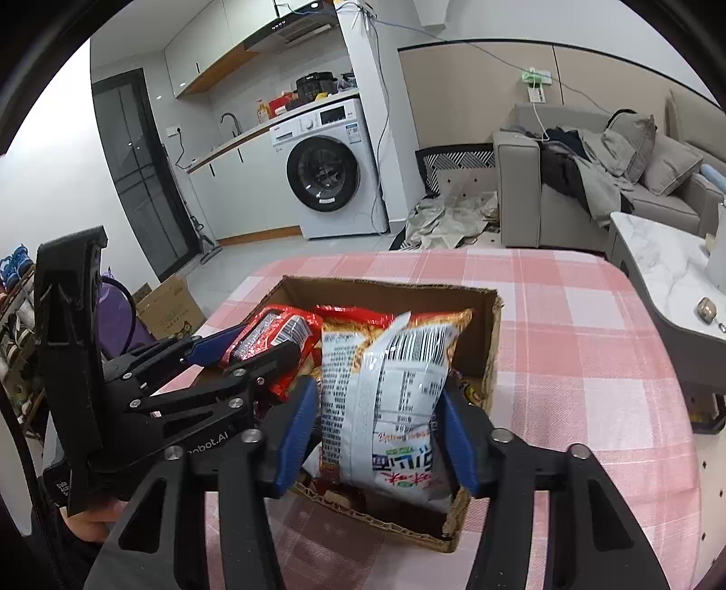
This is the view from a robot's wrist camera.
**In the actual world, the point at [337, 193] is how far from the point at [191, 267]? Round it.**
Around 1.8m.

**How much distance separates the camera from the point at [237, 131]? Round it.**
Its depth is about 2.2m.

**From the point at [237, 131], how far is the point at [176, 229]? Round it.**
Estimated: 1.2m.

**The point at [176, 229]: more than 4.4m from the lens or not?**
No.

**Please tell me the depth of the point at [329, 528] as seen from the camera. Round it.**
Roughly 0.2m from the viewpoint.

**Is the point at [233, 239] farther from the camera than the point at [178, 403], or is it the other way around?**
The point at [233, 239] is deeper.

